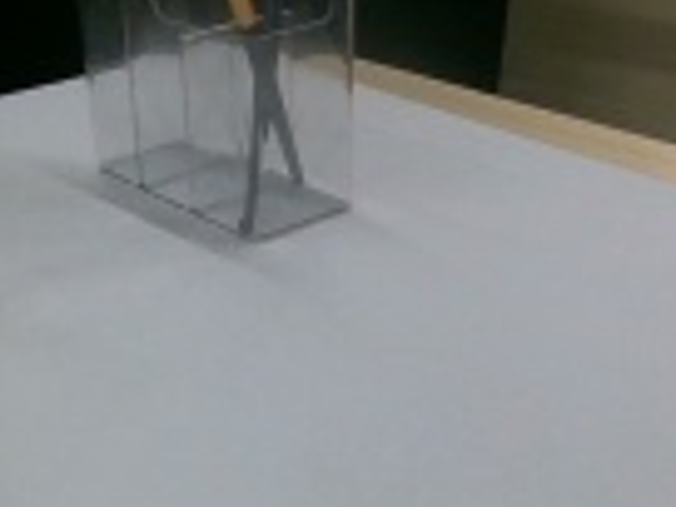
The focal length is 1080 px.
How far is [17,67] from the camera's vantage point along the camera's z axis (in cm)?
99.2

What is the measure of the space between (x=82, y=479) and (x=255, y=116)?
0.179m

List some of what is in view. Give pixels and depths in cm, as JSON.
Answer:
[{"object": "holder", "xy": [216, 86], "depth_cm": 43.9}]

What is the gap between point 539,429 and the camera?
1.068ft

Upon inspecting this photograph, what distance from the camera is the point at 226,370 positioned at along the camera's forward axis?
360 mm

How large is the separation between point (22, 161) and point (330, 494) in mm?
316

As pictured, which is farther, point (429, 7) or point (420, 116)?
point (429, 7)

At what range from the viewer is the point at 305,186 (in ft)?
1.519

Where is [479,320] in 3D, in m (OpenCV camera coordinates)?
(0.050, 0.025, 0.390)

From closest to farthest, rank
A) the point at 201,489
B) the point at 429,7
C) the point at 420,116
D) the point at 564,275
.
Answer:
the point at 201,489 → the point at 564,275 → the point at 420,116 → the point at 429,7

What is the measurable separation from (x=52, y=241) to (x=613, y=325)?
0.233 m

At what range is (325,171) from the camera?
1.528 ft

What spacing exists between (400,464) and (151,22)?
238mm

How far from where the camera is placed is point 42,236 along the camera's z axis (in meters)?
0.462

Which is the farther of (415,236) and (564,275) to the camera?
(415,236)

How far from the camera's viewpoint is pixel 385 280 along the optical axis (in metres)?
0.418

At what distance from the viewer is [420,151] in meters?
0.547

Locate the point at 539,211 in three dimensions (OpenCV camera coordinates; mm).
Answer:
(86, -17, 478)
